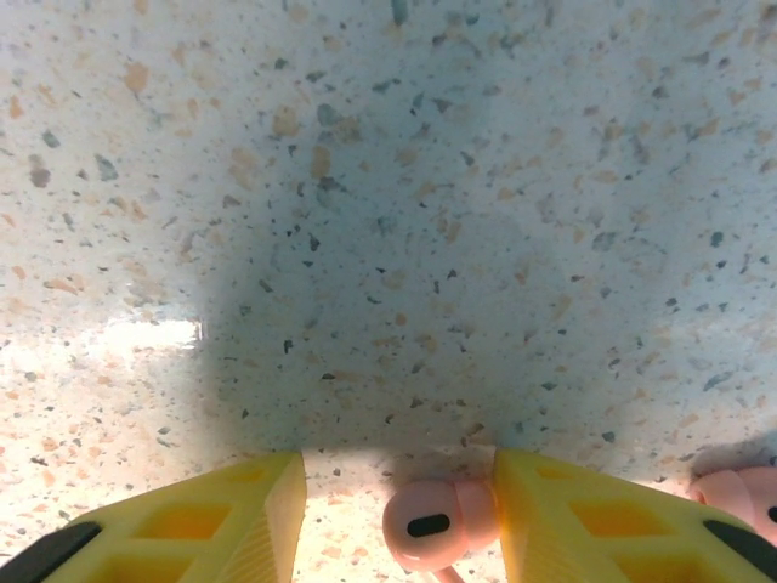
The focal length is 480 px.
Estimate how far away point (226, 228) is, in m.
0.07
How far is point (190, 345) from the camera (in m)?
0.08
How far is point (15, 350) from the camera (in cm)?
7.9
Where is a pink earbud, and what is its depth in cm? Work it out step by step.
Pixel: (435, 521)
Endpoints: (384, 533), (498, 530)
Size in the image = sqrt((498 - 384)**2 + (533 - 530)**2) = 114 px
Real size ~ 2.2 cm
Depth = focal length * real size / size in the image = 480 * 2.2 / 114 = 9.3 cm
